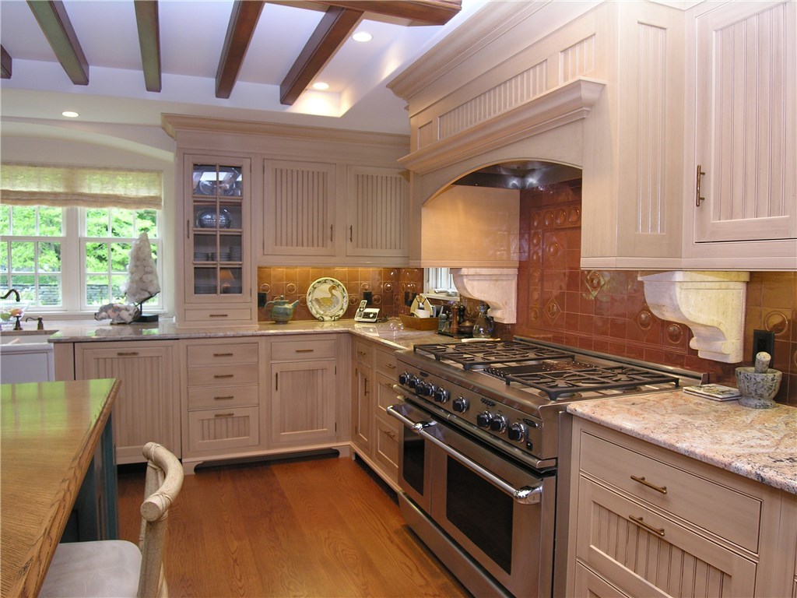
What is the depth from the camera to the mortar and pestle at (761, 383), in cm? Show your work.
Edges: (759, 351), (759, 408)
Physical size across the view ≈ 18.1 cm
Size in the image = 408 - 351 = 57 px
Focal length ≈ 550 px
Distance from the camera = focal length · physical size / size in the image = 550 · 18.1 / 57 = 174.6 cm
